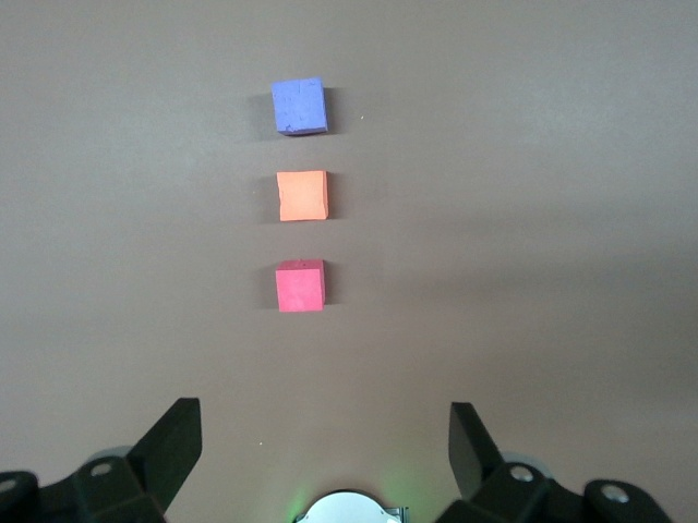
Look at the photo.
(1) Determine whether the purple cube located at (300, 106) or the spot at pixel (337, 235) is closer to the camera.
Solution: The purple cube located at (300, 106) is closer to the camera.
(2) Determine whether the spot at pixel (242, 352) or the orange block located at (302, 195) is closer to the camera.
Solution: The orange block located at (302, 195) is closer to the camera.
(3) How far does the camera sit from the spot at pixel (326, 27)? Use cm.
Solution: I'd estimate 55.3 cm.
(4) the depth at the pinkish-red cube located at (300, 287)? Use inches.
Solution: The pinkish-red cube located at (300, 287) sits about 22.5 in away.
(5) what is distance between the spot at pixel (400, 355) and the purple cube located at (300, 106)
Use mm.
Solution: Close to 386 mm.
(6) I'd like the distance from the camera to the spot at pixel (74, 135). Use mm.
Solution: It's roughly 578 mm from the lens.
